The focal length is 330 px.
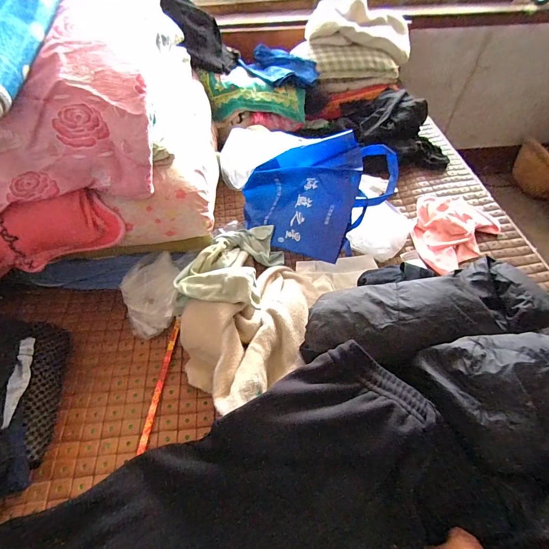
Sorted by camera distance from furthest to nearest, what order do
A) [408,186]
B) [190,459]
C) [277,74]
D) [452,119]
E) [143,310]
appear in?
[452,119], [277,74], [408,186], [143,310], [190,459]

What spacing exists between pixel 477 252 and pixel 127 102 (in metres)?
0.948

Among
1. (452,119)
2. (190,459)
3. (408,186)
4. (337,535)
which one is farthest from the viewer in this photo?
(452,119)

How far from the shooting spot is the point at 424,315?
61.3 centimetres

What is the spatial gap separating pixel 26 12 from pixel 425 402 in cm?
93.7

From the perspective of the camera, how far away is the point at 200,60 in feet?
3.960

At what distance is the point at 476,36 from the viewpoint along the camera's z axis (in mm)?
1639

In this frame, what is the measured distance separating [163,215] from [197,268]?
149 millimetres

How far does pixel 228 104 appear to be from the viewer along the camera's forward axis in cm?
120.2

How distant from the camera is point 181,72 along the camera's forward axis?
3.604 ft

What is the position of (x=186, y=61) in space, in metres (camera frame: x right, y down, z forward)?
(-0.300, -0.729, 1.124)

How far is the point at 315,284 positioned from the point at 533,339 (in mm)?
471

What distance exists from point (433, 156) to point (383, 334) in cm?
86.8

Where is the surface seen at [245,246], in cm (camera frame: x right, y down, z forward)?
(-8.3, -8.0, 92.8)

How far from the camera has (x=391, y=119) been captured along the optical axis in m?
1.160

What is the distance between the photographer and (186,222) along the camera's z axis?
77.2 centimetres

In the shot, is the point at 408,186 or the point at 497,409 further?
the point at 408,186

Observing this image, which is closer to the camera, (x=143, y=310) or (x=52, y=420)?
(x=52, y=420)

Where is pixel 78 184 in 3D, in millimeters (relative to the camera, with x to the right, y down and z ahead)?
(-401, -185, 672)

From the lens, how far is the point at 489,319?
1.979ft

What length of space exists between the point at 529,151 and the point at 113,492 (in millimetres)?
2532

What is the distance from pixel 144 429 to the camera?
66.2 centimetres

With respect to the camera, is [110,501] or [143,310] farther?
[143,310]
